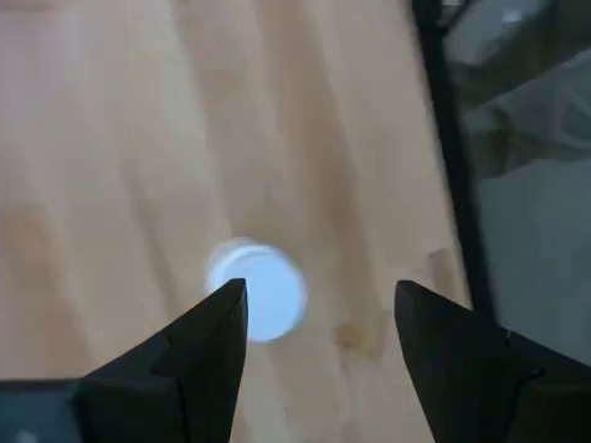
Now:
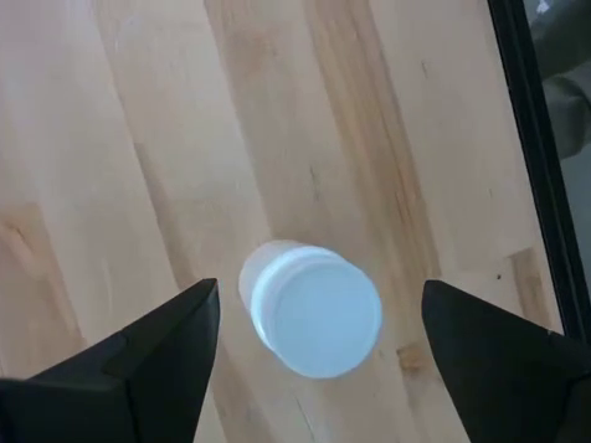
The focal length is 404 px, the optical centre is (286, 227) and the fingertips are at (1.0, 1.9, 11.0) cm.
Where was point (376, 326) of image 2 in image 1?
[304, 307]
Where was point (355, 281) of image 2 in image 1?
[284, 272]
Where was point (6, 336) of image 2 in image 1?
[12, 312]
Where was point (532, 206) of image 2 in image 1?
[449, 211]
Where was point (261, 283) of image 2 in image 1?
[218, 271]
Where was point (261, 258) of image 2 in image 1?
[221, 252]
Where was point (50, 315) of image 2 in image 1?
[49, 296]
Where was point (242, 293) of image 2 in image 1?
[207, 280]
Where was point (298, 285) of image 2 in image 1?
[245, 273]
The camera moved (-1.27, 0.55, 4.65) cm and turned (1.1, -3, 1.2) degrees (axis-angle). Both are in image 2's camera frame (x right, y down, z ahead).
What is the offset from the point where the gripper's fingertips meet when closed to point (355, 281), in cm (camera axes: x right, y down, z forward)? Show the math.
Same point in image 1: (284, 272)
Lens distortion: small
With the camera's turn undone = (284, 272) rotated by (-1.1, 3, -1.2) degrees = (306, 280)
Parallax in x = 306 − 355 = -49 px
Pixels from centre = 306 − 286 = 20 px
Depth = (focal length × move right − pixels from centre × move ahead) ÷ parallax = (404 × (-1.27) − 20 × 4.65) ÷ (-49) = (-513.08 − 93) ÷ (-49) = -606.08 ÷ (-49) = 12.4 cm
Right of the camera = (x − centre x) × depth ÷ focal length = (355 − 286) × 12.4 ÷ 404 = 2.1 cm
Down from the camera = (y − centre y) × depth ÷ focal length = (281 − 227) × 12.4 ÷ 404 = 1.7 cm
From the fingertips = (right, down, depth) − fingertips = (2.1, 1.7, 12.4) − (1.0, 1.9, 11.0) = (1.1, -0.2, 1.4) cm
Would the fingertips close on that exact spot? maybe
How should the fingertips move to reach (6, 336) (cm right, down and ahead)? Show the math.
Same point in image 1: (12, 312)
Lens distortion: small
With the camera's turn undone = (12, 312) rotated by (-1.1, 3, -1.2) degrees = (43, 323)
Parallax in x = 43 − 6 = 37 px
Pixels from centre = 43 − 286 = -243 px
Depth = (focal length × move right − pixels from centre × move ahead) ÷ parallax = (404 × (-1.27) − (-243) × 4.65) ÷ 37 = (-513.08 − (-1129.95)) ÷ 37 = 616.87 ÷ 37 = 16.7 cm
Right of the camera ≈ -11.7 cm
Down from the camera ≈ 4.6 cm
From the fingertips = (right, down, depth) − fingertips = (-11.7, 4.6, 16.7) − (1.0, 1.9, 11.0) = (-12.7, 2.7, 5.7) cm
Would the fingertips close on that exact spot? no
